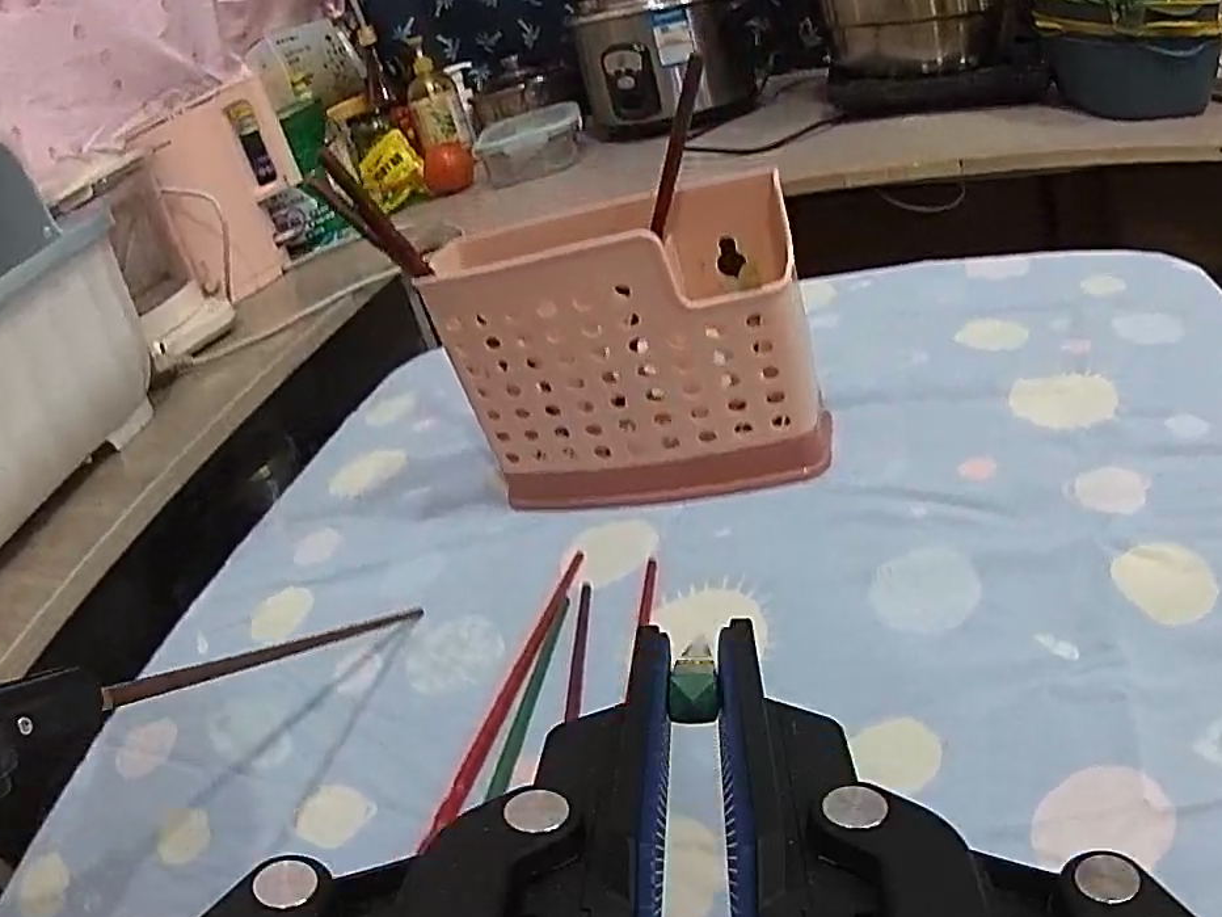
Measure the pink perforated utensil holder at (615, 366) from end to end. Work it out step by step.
True size ≈ 15.9 cm
Edge pixels: (593, 207), (656, 501)
Apparent size = sqrt((656 - 593)^2 + (501 - 207)^2) = 301 px
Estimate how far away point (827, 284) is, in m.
0.610
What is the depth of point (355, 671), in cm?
37.2
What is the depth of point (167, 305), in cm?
69.3
